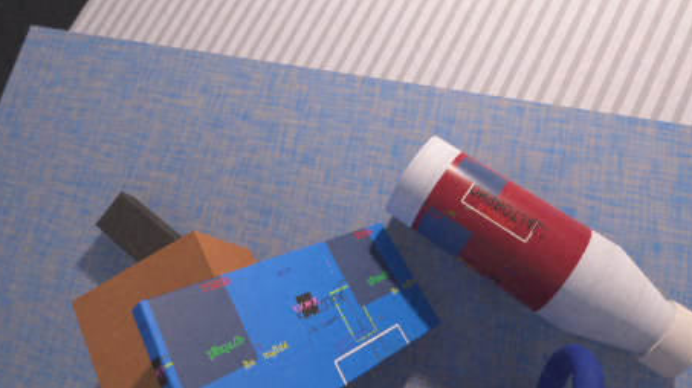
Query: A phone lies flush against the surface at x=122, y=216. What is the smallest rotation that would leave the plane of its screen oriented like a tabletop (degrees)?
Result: 0 deg
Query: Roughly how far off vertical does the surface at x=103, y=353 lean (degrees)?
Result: 90 deg
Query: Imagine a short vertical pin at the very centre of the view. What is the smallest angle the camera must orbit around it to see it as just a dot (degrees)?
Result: 14 deg
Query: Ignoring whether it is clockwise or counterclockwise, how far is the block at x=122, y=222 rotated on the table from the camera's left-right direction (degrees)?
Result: 36 deg
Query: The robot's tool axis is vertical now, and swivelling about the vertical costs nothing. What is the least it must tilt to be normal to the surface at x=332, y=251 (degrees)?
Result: 51 deg
